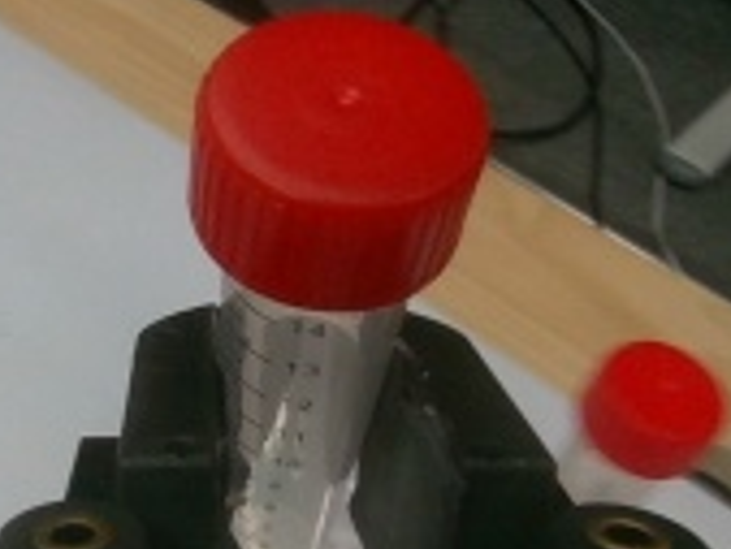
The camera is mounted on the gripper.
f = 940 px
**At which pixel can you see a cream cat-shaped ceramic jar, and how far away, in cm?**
I don't see any cream cat-shaped ceramic jar in this image.

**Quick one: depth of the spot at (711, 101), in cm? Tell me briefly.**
Close to 151.8 cm.

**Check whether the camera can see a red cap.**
Yes

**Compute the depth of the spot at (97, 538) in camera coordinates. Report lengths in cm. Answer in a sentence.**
The camera is 6.7 cm from the spot at (97, 538).

